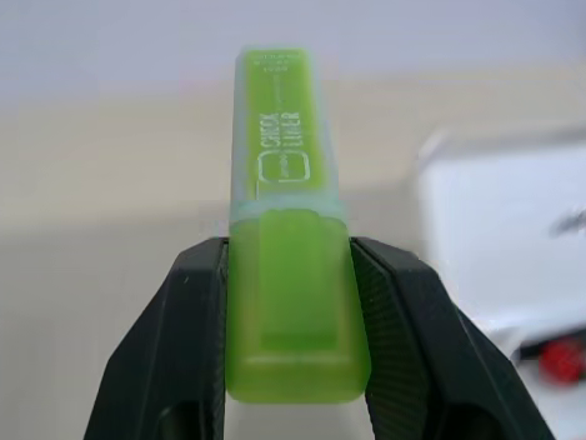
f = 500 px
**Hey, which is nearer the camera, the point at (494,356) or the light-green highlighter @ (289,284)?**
Comparing how far the point at (494,356) and the light-green highlighter @ (289,284) are from the camera, the nearer is the point at (494,356).

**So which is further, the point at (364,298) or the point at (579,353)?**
Between the point at (364,298) and the point at (579,353), the more distant from the lens is the point at (579,353).

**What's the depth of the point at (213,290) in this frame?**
The distance from the camera to the point at (213,290) is 2.9 in.

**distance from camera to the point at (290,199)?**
The camera is separated from the point at (290,199) by 4.1 in.

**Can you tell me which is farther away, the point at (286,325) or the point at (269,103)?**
Of the point at (286,325) and the point at (269,103), the one with the larger depth is the point at (269,103).

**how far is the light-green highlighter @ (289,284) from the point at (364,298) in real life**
The vector from the point at (364,298) to the light-green highlighter @ (289,284) has a length of 0.5 in.

